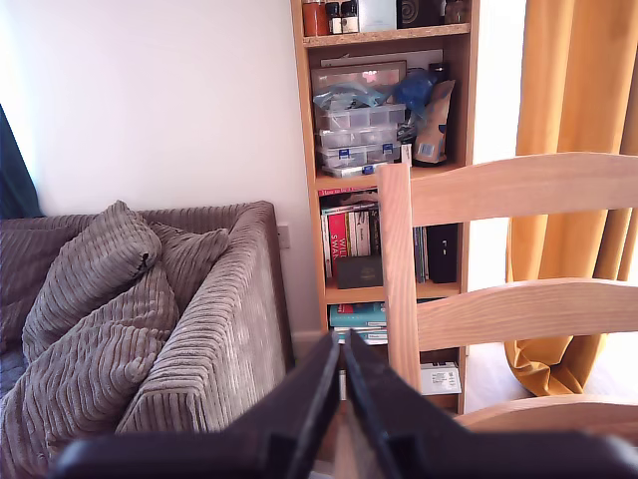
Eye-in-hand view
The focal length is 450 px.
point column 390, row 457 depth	71 mm
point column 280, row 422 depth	82 mm
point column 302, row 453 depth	77 mm
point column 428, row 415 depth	83 mm
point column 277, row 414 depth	85 mm
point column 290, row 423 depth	81 mm
